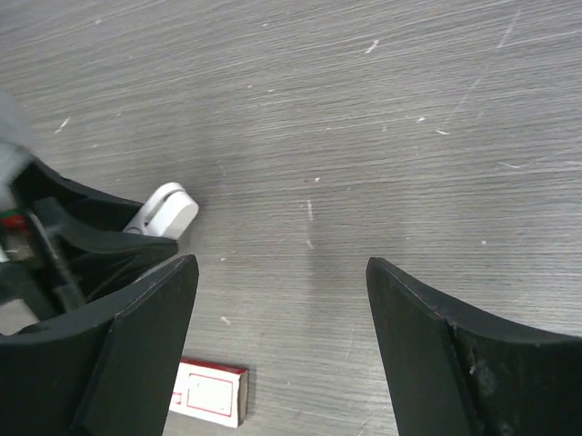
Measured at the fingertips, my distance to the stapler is 15.5 cm.
